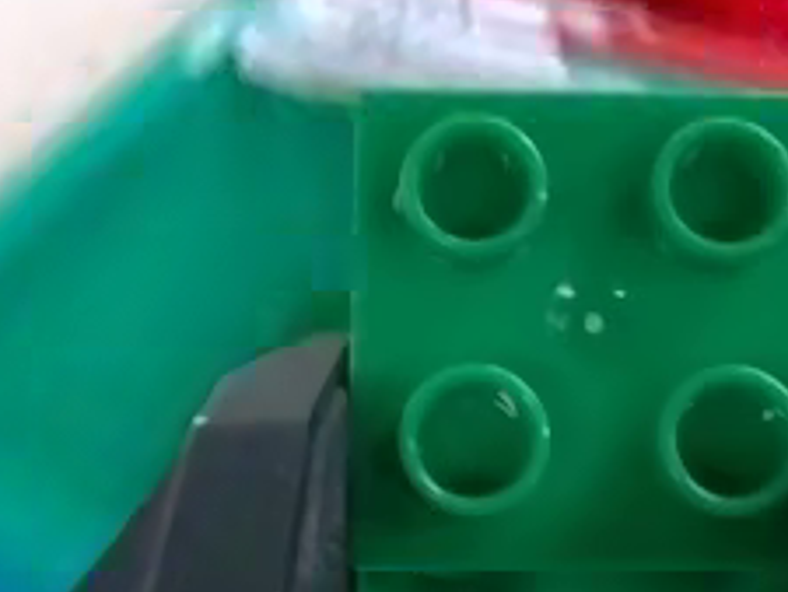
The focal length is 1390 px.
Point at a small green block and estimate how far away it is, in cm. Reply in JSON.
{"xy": [593, 345], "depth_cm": 8.7}
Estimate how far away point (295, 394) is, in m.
0.08
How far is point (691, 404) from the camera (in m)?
0.09
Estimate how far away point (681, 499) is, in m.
0.09
